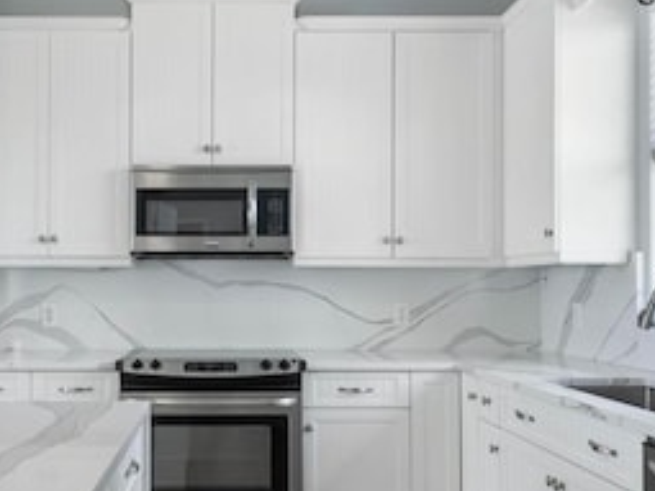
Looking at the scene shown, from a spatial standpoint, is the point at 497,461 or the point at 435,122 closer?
the point at 497,461

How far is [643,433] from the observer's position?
2.13 m

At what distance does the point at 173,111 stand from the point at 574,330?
78.2 inches

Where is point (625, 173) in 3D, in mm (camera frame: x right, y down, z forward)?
(1078, -260, 3374)

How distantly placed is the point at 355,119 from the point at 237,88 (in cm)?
54

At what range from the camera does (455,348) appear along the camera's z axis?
4245 millimetres

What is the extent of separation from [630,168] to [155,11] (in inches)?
80.2

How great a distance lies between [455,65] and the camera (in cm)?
395

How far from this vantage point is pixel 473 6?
4.32m

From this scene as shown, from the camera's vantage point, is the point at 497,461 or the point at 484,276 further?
the point at 484,276

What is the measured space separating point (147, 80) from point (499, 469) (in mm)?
2151

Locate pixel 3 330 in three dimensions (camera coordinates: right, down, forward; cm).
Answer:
(-157, 41, 393)

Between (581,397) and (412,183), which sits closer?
(581,397)

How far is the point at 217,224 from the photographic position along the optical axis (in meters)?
3.72

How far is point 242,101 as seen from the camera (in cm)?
379

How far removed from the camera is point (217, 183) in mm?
3722

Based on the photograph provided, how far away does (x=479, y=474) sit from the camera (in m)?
3.39

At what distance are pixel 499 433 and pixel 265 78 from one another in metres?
1.78

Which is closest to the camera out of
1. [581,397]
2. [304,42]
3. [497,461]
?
[581,397]

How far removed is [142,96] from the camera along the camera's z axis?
3716mm

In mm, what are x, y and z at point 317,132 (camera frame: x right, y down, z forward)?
(-60, -500, 3851)

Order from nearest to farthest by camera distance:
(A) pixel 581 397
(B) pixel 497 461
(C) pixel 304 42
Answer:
1. (A) pixel 581 397
2. (B) pixel 497 461
3. (C) pixel 304 42

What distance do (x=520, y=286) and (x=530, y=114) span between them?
101 centimetres
